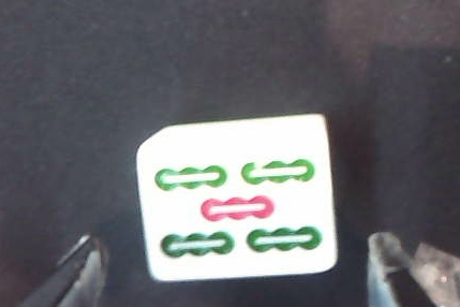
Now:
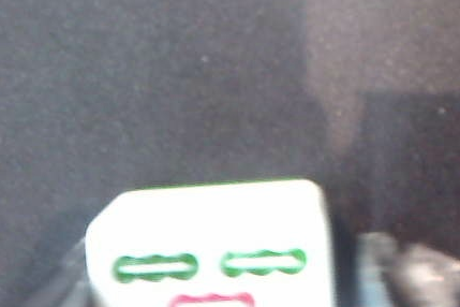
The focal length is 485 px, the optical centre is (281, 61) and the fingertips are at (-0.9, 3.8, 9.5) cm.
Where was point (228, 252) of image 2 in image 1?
[250, 164]
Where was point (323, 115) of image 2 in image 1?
[345, 61]
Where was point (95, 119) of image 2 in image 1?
[153, 63]
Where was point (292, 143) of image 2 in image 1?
[318, 84]
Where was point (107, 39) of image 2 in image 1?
out of view
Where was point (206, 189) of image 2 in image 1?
[233, 124]
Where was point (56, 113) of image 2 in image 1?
[120, 58]
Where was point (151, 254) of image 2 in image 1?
[186, 167]
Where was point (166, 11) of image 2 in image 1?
out of view
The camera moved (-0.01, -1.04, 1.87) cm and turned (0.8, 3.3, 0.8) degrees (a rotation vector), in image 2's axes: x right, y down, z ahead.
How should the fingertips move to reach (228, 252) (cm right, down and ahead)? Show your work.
Match in image 1: (250, 164)
Lens distortion: small
Corrected for the turn = (250, 164) rotated by (-0.8, -3.3, -0.8) degrees = (223, 172)
Shift in y = 172 - 252 = -80 px
Pixels from centre = 172 - 61 = 111 px
Depth = (focal length · move down - pixels from centre · move ahead) / shift = (485 · (-1.04) - 111 · 1.87) / (-80) = (-504.4 - 207.57) / (-80) = -711.97 / (-80) = 8.9 cm
Right of the camera = (x - centre x) · depth / focal length = (228 - 281) · 8.9 / 485 = -1.0 cm
Down from the camera = (y - centre y) · depth / focal length = (252 - 61) · 8.9 / 485 = 3.5 cm
Offset = (right, down, depth) - fingertips = (-1.0, 3.5, 8.9) - (-0.9, 3.8, 9.5) = (-0.1, -0.3, -0.6) cm
Would the fingertips close on that exact spot? yes
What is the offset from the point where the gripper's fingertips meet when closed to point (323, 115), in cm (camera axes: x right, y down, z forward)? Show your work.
Match in image 1: (345, 61)
Lens distortion: small
Corrected for the turn = (345, 61) rotated by (-0.8, -3.3, -0.8) degrees = (317, 67)
Shift in y = 67 - 115 = -48 px
Pixels from centre = 67 - 61 = 6 px
Depth = (focal length · move down - pixels from centre · move ahead) / shift = (485 · (-1.04) - 6 · 1.87) / (-48) = (-504.4 - 11.22) / (-48) = -515.62 / (-48) = 10.7 cm
Right of the camera = (x - centre x) · depth / focal length = (323 - 281) · 10.7 / 485 = 0.9 cm
Down from the camera = (y - centre y) · depth / focal length = (115 - 61) · 10.7 / 485 = 1.2 cm
Offset = (right, down, depth) - fingertips = (0.9, 1.2, 10.7) - (-0.9, 3.8, 9.5) = (1.8, -2.6, 1.2) cm
Would the fingertips close on that exact spot? no
